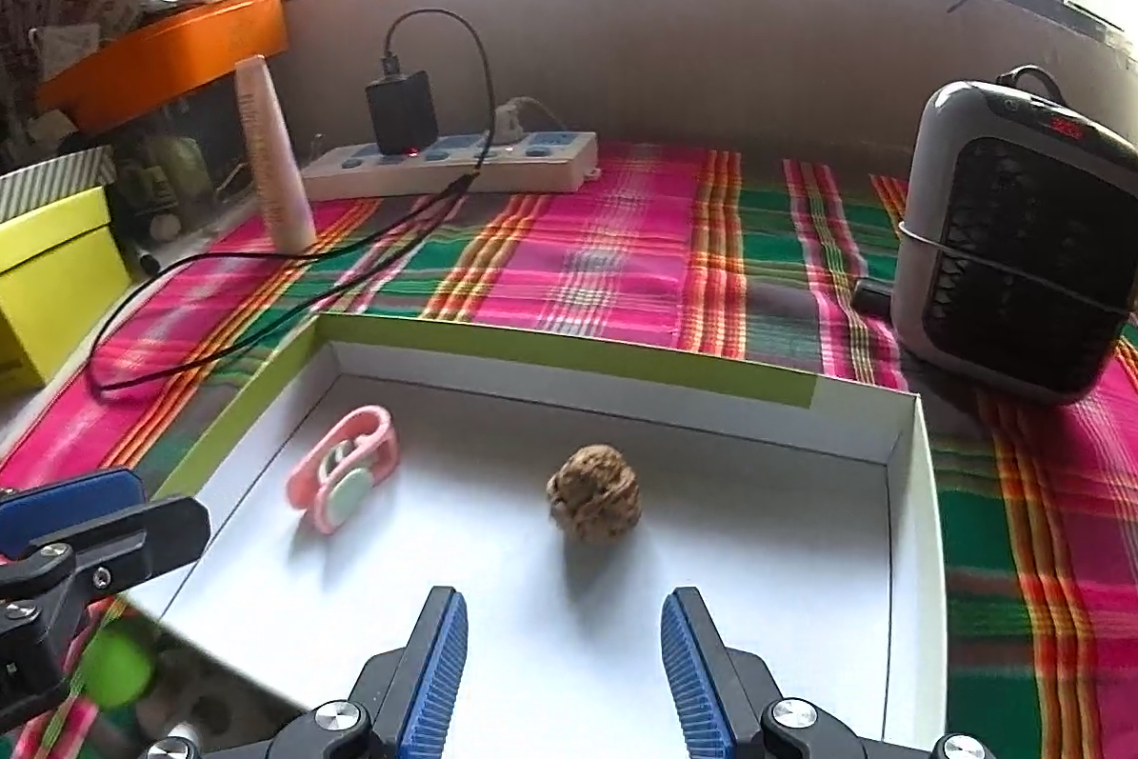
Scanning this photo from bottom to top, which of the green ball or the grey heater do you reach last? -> The grey heater
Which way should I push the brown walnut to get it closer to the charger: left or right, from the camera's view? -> Left
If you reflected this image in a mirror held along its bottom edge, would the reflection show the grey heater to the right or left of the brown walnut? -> Right
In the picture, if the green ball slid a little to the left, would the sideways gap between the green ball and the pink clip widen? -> Yes
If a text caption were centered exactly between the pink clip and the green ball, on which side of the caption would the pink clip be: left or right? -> Right
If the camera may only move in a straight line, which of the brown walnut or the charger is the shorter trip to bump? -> The brown walnut
